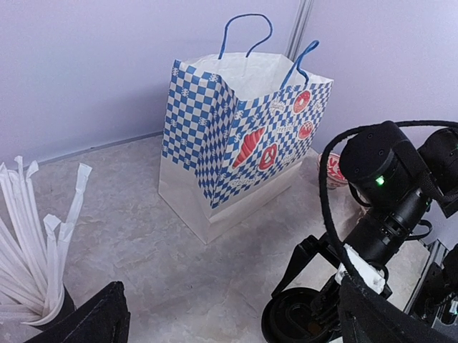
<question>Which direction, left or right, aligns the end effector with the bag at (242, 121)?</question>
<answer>right</answer>
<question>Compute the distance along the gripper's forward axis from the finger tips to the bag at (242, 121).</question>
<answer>22.3 centimetres</answer>
